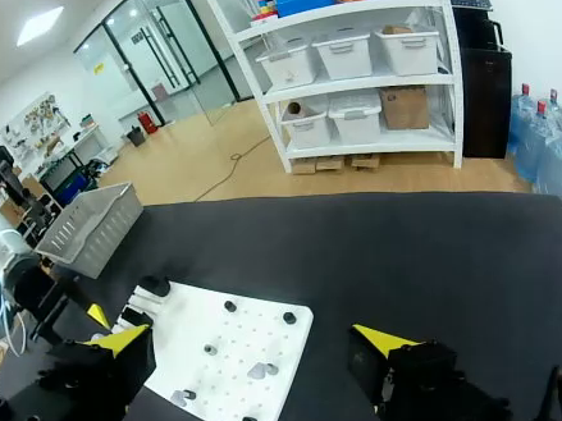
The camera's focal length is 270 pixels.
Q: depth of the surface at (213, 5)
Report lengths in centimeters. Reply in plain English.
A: It's roughly 112.5 cm from the lens.
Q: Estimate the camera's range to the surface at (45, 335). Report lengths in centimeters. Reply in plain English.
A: Roughly 25.1 cm.
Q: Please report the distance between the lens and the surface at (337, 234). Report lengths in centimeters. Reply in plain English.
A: It's 35.3 cm away.
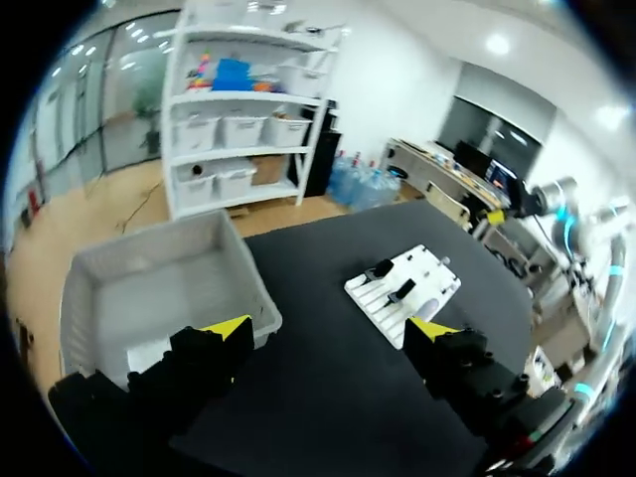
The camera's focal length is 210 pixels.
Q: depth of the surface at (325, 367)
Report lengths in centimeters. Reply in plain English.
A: It's roughly 25.6 cm from the lens.
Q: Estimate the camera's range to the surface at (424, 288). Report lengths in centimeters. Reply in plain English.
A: Roughly 41.8 cm.
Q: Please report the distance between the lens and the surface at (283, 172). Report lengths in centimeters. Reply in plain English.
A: It's 198.2 cm away.
